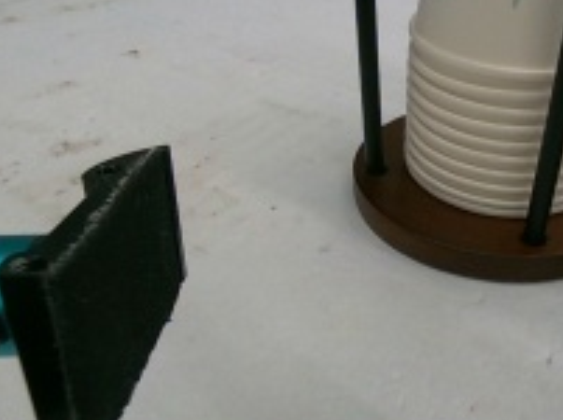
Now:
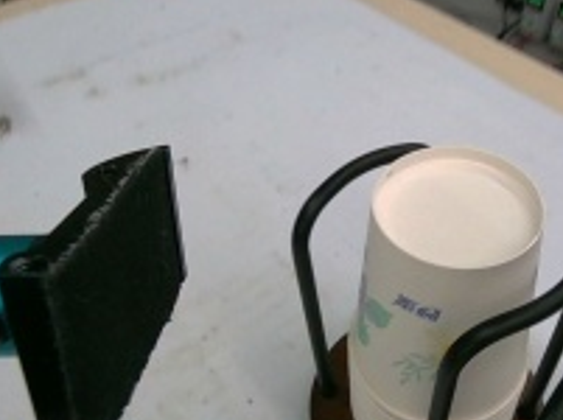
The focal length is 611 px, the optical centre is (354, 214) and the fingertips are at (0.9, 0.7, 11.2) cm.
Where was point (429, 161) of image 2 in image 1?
out of view
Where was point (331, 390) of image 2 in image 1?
[383, 169]
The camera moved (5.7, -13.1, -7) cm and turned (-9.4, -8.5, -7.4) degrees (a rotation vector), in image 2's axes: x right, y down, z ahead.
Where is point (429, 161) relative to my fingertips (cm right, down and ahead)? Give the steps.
Match in image 1: out of view, so can't triangulate
Depth by eye ≈ 20.6 cm
Right of the camera = (x - centre x) · depth / focal length = (429 - 354) · 20.6 / 611 = 2.5 cm
Down from the camera = (y - centre y) · depth / focal length = (161 - 214) · 20.6 / 611 = -1.8 cm
Offset = (right, down, depth) - fingertips = (2.5, -1.8, 20.6) - (0.9, 0.7, 11.2) = (1.6, -2.5, 9.4) cm
If I closed now, would that point be between the fingertips? no
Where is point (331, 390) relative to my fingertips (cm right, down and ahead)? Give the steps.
Match in image 1: (383, 169)
Lens distortion: small
Without the rotation = (383, 169) rotated by (9.4, 8.5, 7.4) degrees = (490, 75)
Parallax in y = 75 - 390 = -315 px
Pixels from centre = 75 - 214 = -139 px
Depth = (focal length · move down - pixels from centre · move ahead) / parallax = (611 · (-13.1) - (-139) · (-7)) / (-315) = (-8004.1 - 973) / (-315) = -8977.1 / (-315) = 28.5 cm
Right of the camera = (x - centre x) · depth / focal length = (331 - 354) · 28.5 / 611 = -1.1 cm
Down from the camera = (y - centre y) · depth / focal length = (390 - 214) · 28.5 / 611 = 8.2 cm
Offset = (right, down, depth) - fingertips = (-1.1, 8.2, 28.5) - (0.9, 0.7, 11.2) = (-2.0, 7.5, 17.3) cm
If I closed now, would that point be between the fingertips? no
